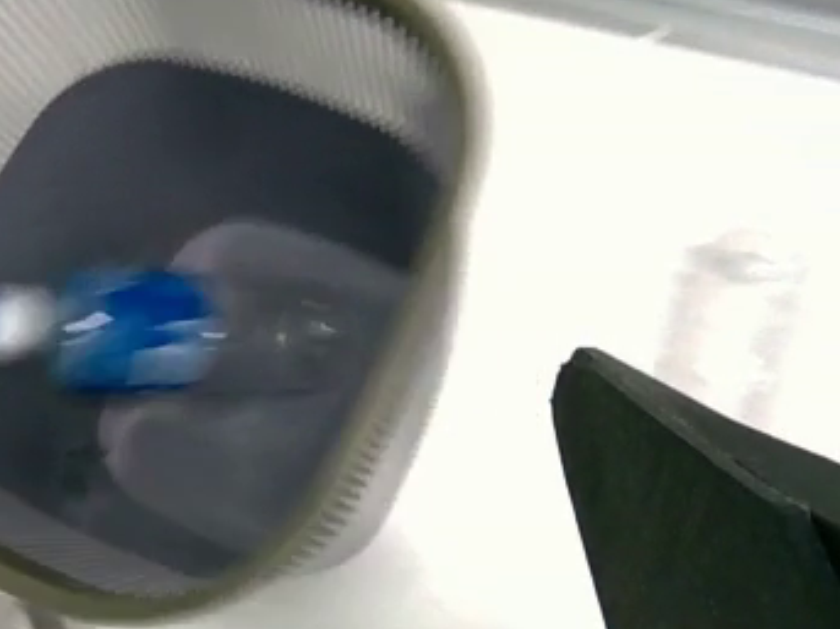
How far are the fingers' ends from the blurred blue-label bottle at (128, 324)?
The blurred blue-label bottle at (128, 324) is 352 mm away.
